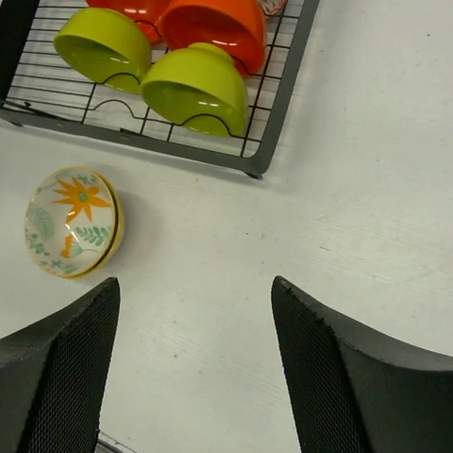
The distance from the fingertips to the lime green bowl @ (x=205, y=90) is 22 centimeters.
The distance from the fingertips to the patterned bowl @ (x=73, y=228) is 34 centimeters.
